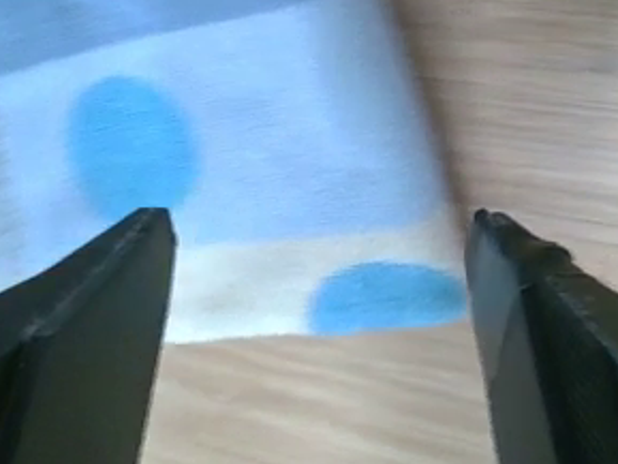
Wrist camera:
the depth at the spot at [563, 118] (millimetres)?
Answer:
The spot at [563, 118] sits about 201 mm away.
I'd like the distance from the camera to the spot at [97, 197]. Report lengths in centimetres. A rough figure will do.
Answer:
I'd say 26 cm.
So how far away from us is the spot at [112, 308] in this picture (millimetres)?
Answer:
I'd say 110 mm.
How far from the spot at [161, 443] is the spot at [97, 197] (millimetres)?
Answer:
They're about 123 mm apart.
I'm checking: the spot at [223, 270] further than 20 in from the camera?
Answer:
no
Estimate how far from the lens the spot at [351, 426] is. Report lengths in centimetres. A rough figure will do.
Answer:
Its depth is about 29 cm.
